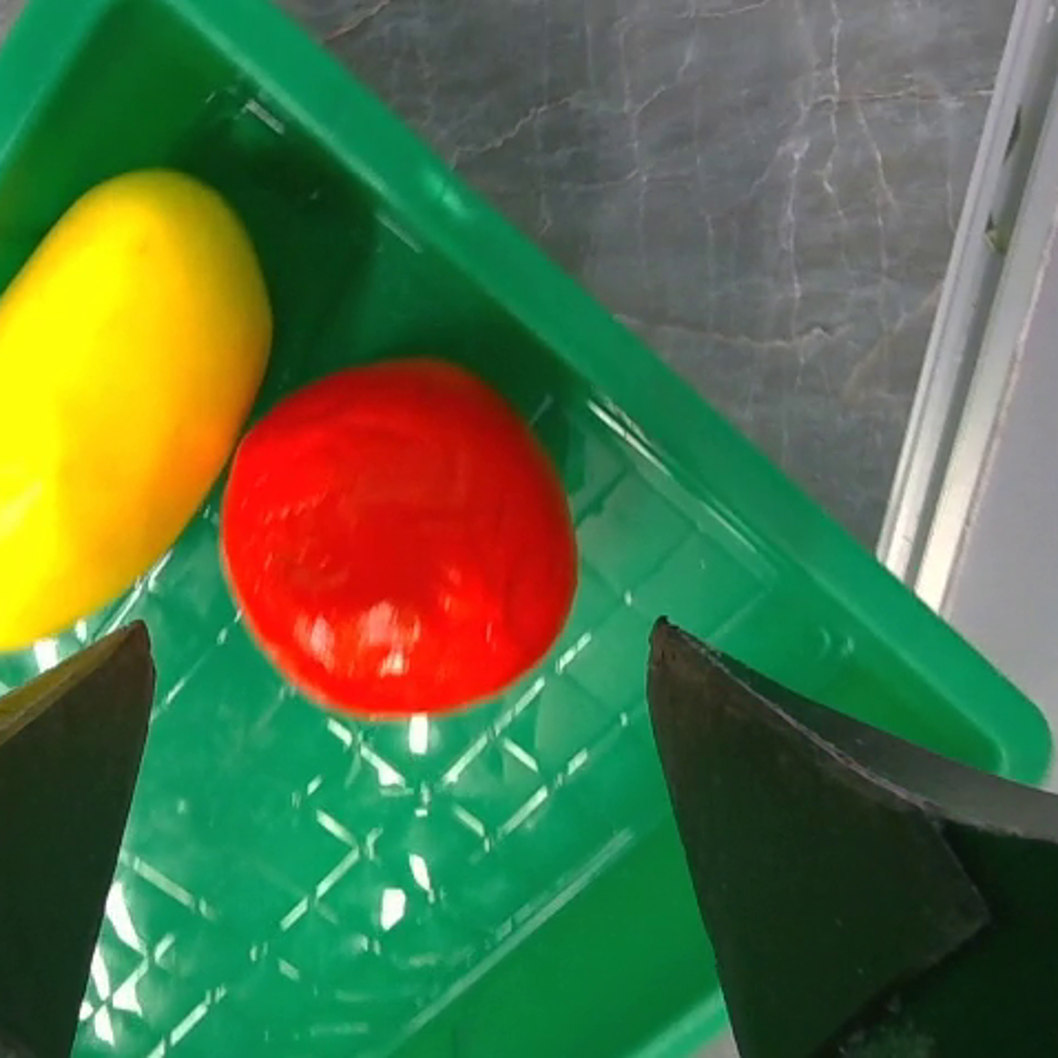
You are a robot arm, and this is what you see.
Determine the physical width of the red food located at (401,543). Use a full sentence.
Measured across, the red food located at (401,543) comes to 2.8 inches.
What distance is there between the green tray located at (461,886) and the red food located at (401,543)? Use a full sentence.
The green tray located at (461,886) and the red food located at (401,543) are 5.9 inches apart.
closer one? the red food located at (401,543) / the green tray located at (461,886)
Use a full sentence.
Checking the red food located at (401,543) against the green tray located at (461,886), the one with less depth is the red food.
